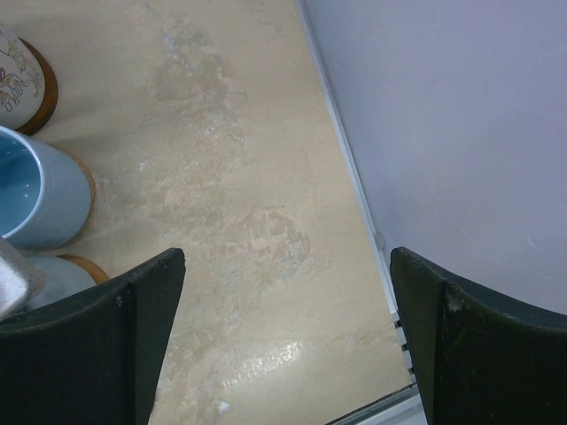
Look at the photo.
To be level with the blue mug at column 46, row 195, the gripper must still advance 9.1 cm.
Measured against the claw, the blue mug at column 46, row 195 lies left.
